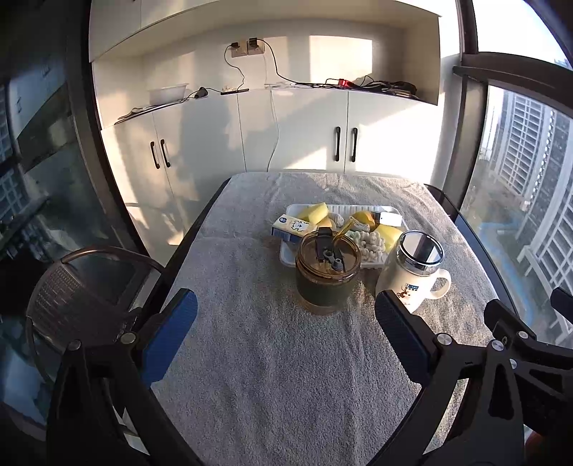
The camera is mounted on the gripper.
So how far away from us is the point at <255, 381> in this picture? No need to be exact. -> About 25 cm from the camera.
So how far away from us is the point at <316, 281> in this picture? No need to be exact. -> About 27 cm from the camera.
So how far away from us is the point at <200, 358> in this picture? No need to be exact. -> About 27 cm from the camera.
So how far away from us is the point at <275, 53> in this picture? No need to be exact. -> About 85 cm from the camera.
